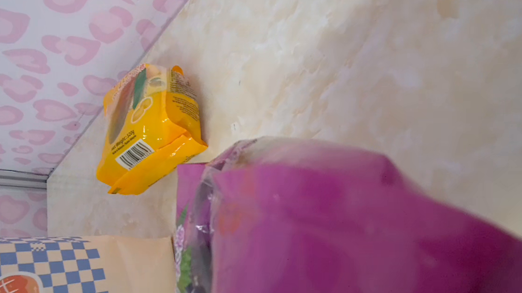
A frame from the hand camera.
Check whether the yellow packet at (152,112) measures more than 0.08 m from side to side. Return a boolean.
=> True
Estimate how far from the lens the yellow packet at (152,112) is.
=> About 0.348 m
